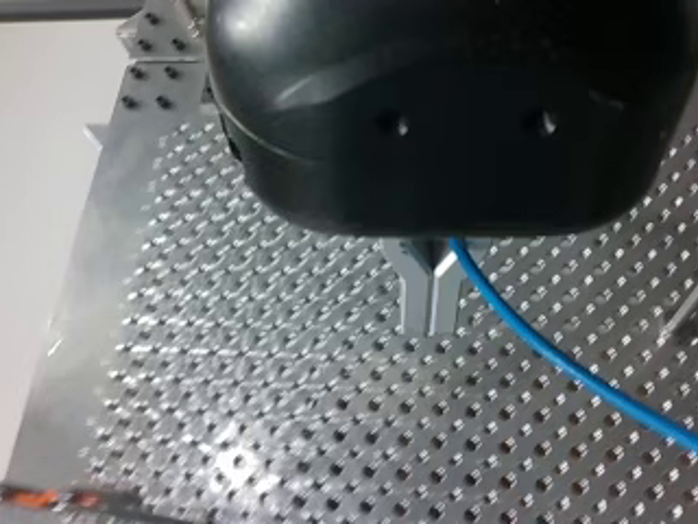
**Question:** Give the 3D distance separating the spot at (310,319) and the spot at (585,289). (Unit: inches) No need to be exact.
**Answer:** 7 inches

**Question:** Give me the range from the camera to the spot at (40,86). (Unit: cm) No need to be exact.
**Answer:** 61 centimetres

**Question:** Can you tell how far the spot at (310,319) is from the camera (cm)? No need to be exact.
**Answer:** 44 centimetres

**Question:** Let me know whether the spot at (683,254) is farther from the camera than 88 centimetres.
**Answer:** nope

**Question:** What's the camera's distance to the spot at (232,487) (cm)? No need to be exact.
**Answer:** 40 centimetres

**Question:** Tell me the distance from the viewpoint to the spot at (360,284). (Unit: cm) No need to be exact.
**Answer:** 45 centimetres

